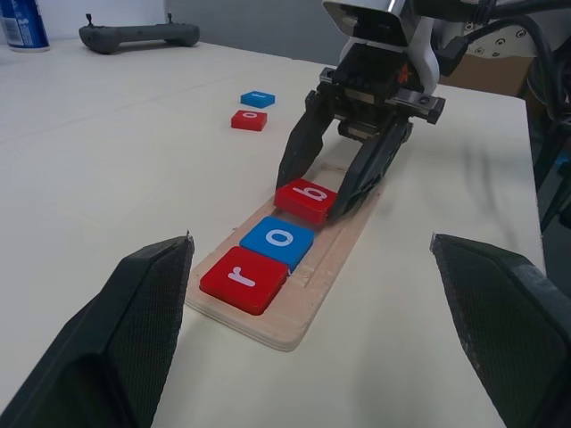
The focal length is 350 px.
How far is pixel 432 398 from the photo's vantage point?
128 millimetres

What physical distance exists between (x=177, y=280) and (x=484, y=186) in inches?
10.52

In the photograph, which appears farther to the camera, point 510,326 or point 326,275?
point 326,275

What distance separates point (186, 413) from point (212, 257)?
0.074m

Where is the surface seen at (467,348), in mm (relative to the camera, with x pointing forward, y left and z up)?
(86, -45, -32)

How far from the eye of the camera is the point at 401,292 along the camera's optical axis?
0.563 ft

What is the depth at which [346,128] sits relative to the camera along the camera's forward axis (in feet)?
0.784

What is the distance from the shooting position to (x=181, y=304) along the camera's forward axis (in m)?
0.094

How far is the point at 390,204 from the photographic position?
241 mm

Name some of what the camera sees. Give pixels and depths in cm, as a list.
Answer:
- wooden tray [314,287]: 16.3 cm

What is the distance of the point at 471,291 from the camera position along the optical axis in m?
0.084

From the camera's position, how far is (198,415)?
0.380ft

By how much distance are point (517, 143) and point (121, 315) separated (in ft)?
1.387

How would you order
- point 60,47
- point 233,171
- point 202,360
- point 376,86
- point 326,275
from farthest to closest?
point 60,47
point 233,171
point 376,86
point 326,275
point 202,360

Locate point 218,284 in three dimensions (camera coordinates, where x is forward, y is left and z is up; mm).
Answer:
(152, 29, -30)

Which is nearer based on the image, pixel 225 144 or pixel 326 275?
pixel 326 275

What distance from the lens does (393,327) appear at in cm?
15.3

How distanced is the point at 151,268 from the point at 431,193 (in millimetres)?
233
